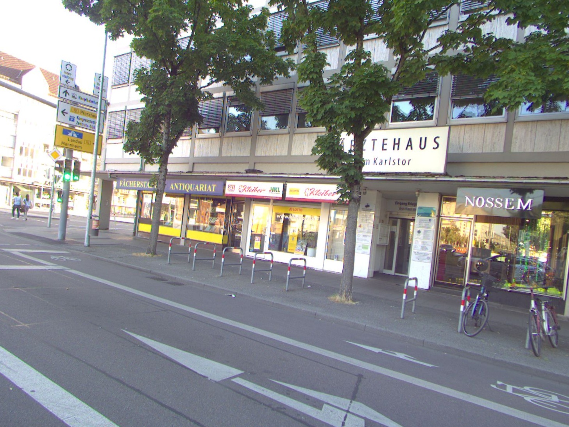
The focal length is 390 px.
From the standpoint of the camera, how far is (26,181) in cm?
5308

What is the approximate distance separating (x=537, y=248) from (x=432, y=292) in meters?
3.19

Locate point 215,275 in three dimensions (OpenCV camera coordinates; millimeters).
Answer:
(-1945, 1667, 10612)

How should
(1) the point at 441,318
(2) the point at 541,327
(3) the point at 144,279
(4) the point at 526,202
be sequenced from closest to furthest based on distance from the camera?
(2) the point at 541,327, (1) the point at 441,318, (3) the point at 144,279, (4) the point at 526,202

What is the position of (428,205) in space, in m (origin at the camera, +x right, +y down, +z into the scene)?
(4.46, -0.23, 12.53)

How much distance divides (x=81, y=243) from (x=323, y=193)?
383 inches

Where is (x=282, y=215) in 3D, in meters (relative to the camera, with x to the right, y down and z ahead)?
(-0.10, 0.10, 18.16)

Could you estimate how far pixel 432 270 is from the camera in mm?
12578

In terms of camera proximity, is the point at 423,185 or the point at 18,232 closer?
the point at 423,185

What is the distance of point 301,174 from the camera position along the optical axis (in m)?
12.9

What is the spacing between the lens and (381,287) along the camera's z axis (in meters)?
12.0

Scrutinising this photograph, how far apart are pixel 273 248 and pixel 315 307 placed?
904cm

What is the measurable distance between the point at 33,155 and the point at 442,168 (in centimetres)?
5966

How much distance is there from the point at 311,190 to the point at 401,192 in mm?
3017

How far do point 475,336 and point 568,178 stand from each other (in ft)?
20.9

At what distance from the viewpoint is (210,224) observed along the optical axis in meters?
18.4

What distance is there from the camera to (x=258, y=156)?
53.1ft

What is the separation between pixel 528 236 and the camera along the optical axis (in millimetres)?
12003

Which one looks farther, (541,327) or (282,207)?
(282,207)

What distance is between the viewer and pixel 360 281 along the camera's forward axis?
41.6ft

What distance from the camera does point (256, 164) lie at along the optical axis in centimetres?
1619

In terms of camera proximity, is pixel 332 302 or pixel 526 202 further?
pixel 526 202

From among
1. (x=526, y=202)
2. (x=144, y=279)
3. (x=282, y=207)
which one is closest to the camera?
(x=144, y=279)
